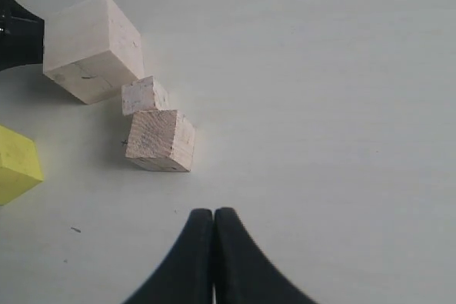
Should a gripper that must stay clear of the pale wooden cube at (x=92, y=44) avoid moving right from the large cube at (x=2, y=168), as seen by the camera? yes
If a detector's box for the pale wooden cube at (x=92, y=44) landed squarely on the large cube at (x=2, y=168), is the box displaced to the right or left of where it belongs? left
